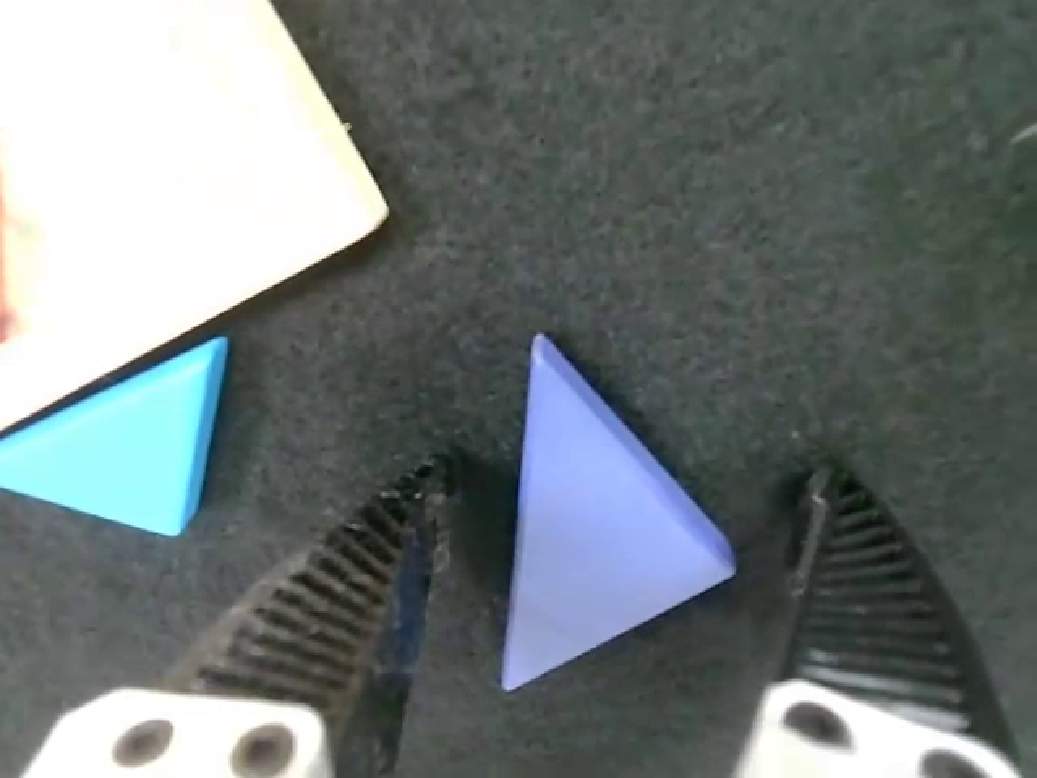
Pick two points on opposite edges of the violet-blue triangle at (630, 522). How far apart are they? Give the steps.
True span: about 3.3 cm
Edges: (517, 512), (719, 530)
Span in pixels = sqrt((719 - 517)^2 + (530 - 512)^2) = 203 px
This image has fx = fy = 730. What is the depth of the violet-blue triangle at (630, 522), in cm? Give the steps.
Distance from the camera = focal length * true span / span in pixels = 730 * 3.3 / 203 = 11.9 cm
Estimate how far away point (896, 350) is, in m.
0.110
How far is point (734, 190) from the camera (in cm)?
9.9
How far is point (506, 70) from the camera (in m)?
0.093
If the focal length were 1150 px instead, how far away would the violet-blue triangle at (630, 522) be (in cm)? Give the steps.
Distance from the camera = focal length * true span / span in pixels = 1150 * 3.3 / 203 = 18.7 cm
